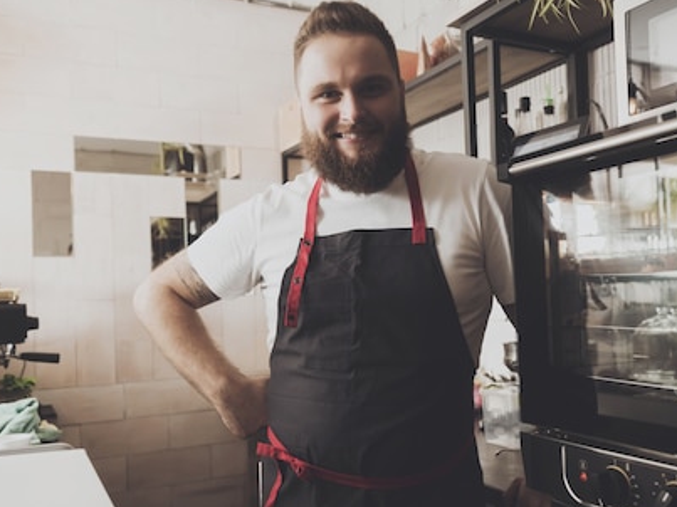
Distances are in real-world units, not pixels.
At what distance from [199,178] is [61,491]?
2.47m

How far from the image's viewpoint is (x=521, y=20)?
1.95 m

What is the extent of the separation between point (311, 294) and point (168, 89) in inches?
98.7

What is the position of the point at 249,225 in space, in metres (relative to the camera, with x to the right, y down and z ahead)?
(-0.21, -0.06, 1.65)

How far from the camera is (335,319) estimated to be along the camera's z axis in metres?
1.42

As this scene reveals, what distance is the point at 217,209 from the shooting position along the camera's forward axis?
3740 mm

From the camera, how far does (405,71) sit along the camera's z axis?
9.00 ft

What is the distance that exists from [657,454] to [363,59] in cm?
97

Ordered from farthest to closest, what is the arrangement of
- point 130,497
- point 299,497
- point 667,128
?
point 130,497, point 299,497, point 667,128

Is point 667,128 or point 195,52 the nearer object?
point 667,128

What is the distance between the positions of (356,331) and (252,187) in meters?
2.52

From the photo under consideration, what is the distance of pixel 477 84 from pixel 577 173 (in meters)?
1.22

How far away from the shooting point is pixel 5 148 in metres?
3.32

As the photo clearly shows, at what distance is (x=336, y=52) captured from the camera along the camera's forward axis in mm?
1499

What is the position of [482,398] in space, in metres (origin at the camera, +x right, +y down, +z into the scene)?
(0.48, 0.48, 2.24)

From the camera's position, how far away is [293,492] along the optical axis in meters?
1.40

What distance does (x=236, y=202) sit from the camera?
3765mm

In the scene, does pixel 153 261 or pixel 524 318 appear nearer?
pixel 524 318

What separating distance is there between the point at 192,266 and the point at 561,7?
3.85 feet

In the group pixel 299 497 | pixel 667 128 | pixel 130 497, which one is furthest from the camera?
pixel 130 497

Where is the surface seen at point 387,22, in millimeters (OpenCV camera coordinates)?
(244, -1142, 3477)

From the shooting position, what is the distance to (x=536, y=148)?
53.2 inches

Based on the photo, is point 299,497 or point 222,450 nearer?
point 299,497
